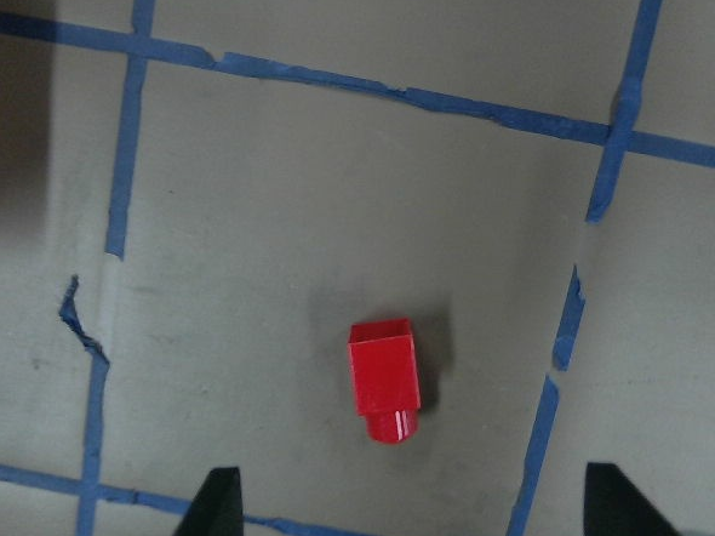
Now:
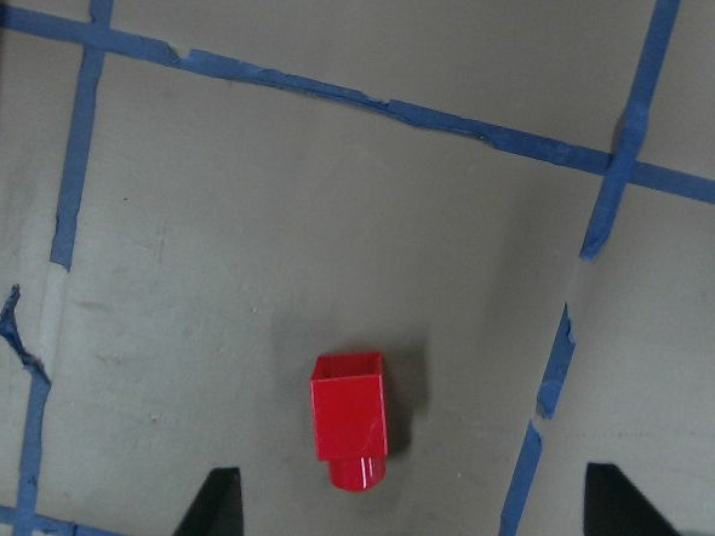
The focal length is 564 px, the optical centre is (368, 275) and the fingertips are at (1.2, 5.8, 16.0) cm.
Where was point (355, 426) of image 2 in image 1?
[390, 383]
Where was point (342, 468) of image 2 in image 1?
[379, 422]
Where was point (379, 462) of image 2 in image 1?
[413, 416]
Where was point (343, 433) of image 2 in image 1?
[379, 390]
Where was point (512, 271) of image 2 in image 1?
[524, 237]
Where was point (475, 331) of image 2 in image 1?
[494, 294]
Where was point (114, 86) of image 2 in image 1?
[157, 90]
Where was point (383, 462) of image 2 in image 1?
[416, 416]
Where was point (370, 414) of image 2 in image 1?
[403, 372]
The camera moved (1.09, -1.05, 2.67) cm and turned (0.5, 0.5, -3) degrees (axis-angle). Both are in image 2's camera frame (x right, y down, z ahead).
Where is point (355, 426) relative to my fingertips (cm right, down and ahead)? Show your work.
Match in image 1: (390, 383)
Lens distortion: small
With the camera's turn undone = (390, 383) rotated by (-0.5, -0.5, 3) degrees = (379, 389)
Disparity in y = 389 - 426 = -37 px
Pixels from centre = 389 - 275 = 114 px
Depth = (focal length · move down - pixels from centre · move ahead) / disparity = (564 · (-1.05) - 114 · 2.67) / (-37) = (-592.2 - 304.38) / (-37) = -896.58 / (-37) = 24.2 cm
Right of the camera = (x - centre x) · depth / focal length = (355 - 368) · 24.2 / 564 = -0.6 cm
Down from the camera = (y - centre y) · depth / focal length = (426 - 275) · 24.2 / 564 = 6.5 cm
From the fingertips = (right, down, depth) - fingertips = (-0.6, 6.5, 24.2) - (1.2, 5.8, 16.0) = (-1.8, 0.7, 8.2) cm
Would the fingertips close on that exact spot? no
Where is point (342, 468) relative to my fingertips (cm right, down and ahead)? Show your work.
Match in image 1: (379, 422)
Lens distortion: small
With the camera's turn undone = (379, 422) rotated by (-0.5, -0.5, 3) degrees = (366, 428)
Disparity in y = 428 - 468 = -40 px
Pixels from centre = 428 - 275 = 153 px
Depth = (focal length · move down - pixels from centre · move ahead) / disparity = (564 · (-1.05) - 153 · 2.67) / (-40) = (-592.2 - 408.51) / (-40) = -1000.71 / (-40) = 25.0 cm
Right of the camera = (x - centre x) · depth / focal length = (342 - 368) · 25.0 / 564 = -1.2 cm
Down from the camera = (y - centre y) · depth / focal length = (468 - 275) · 25.0 / 564 = 8.6 cm
From the fingertips = (right, down, depth) - fingertips = (-1.2, 8.6, 25.0) - (1.2, 5.8, 16.0) = (-2.4, 2.8, 9.0) cm
Would the fingertips close on that exact spot? no
